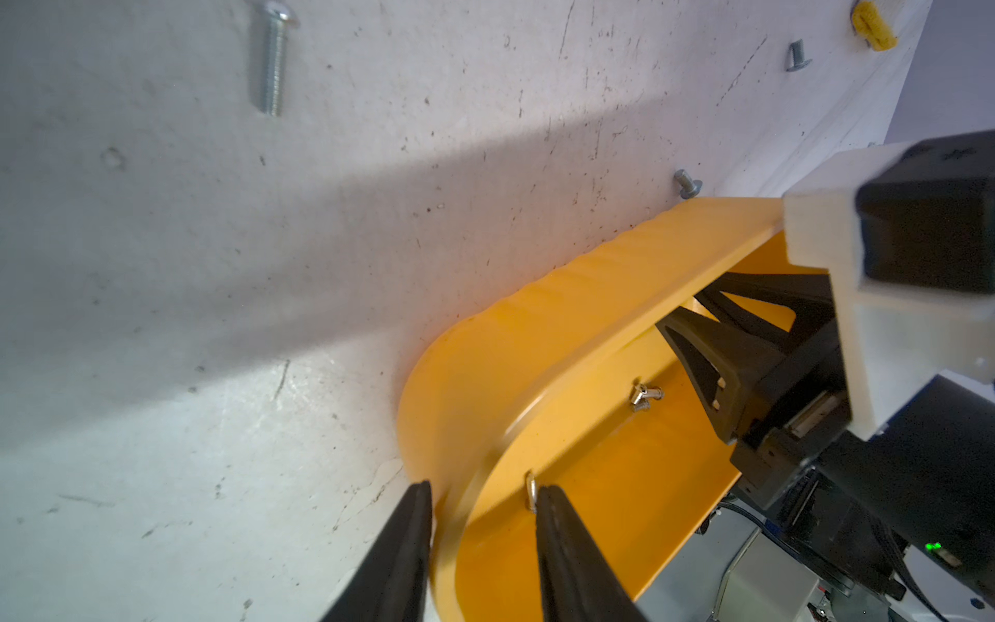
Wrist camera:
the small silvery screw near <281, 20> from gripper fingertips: 5.0 inches
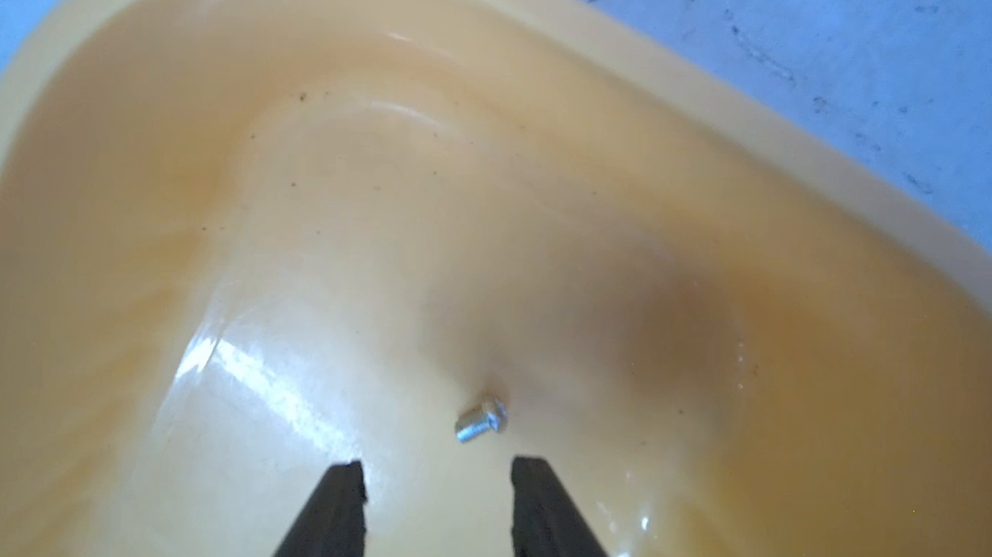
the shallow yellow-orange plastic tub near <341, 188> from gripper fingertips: 2.8 inches
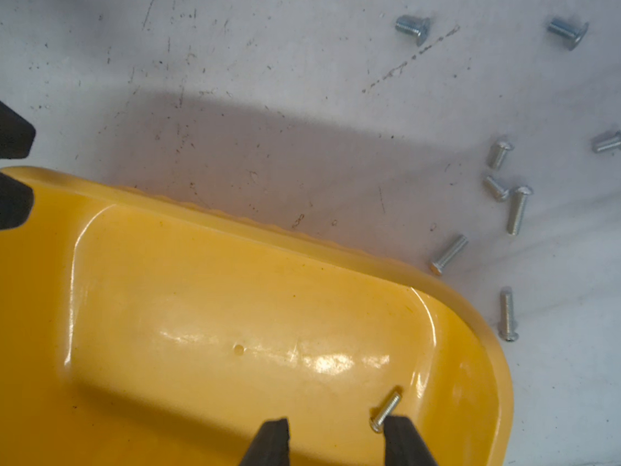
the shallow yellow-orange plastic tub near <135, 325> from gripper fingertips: 6.8 inches
